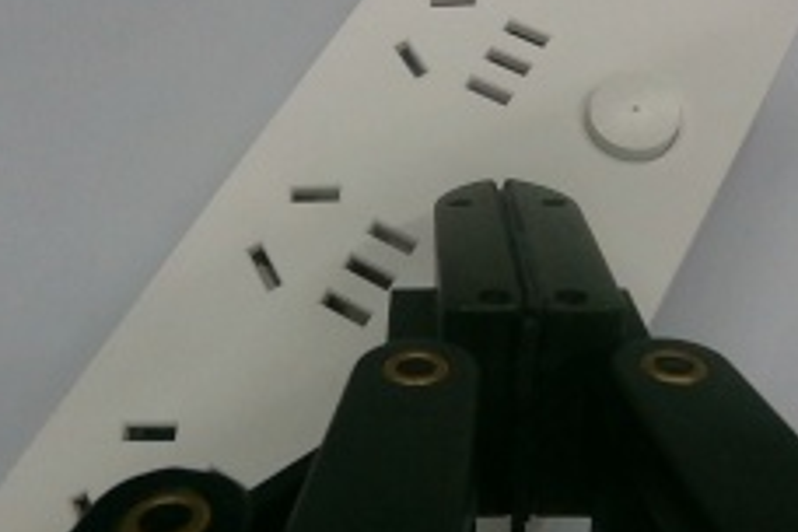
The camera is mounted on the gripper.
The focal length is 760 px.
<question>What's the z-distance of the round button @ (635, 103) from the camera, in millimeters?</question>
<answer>~117 mm</answer>
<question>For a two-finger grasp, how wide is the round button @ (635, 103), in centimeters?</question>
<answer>~1.4 cm</answer>
